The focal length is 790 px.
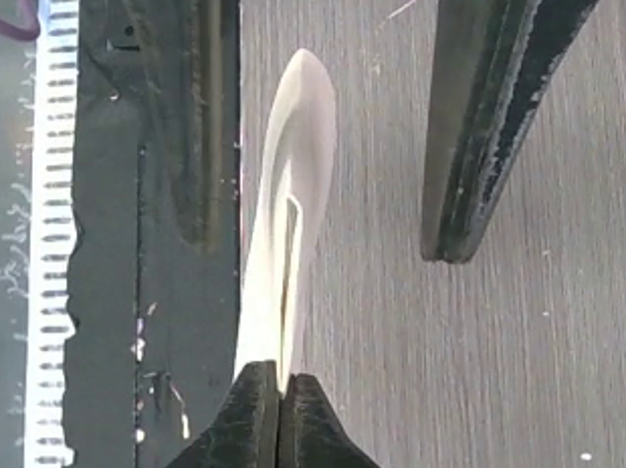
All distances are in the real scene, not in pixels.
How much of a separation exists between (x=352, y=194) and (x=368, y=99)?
0.190 feet

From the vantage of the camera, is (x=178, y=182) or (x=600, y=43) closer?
(x=178, y=182)

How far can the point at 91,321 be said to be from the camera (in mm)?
460

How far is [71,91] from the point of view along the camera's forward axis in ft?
1.609

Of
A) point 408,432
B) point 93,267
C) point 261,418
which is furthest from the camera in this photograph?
point 93,267

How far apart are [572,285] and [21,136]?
0.339 metres

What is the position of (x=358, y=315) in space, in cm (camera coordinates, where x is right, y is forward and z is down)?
(2.6, 45.0, 4.7)

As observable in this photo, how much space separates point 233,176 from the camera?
0.472m

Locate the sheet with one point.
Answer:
(291, 184)

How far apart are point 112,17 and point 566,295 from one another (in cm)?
31.8

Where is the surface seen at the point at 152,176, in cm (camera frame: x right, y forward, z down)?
(-9.6, 47.5, -3.4)

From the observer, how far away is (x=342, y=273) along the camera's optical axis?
0.455 meters

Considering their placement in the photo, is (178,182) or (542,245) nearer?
(178,182)

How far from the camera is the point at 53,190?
479 mm

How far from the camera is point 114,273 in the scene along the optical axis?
46.4 cm

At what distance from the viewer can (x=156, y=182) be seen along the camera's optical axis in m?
0.474

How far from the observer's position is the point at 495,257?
0.449m

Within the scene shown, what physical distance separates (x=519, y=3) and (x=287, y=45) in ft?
1.276
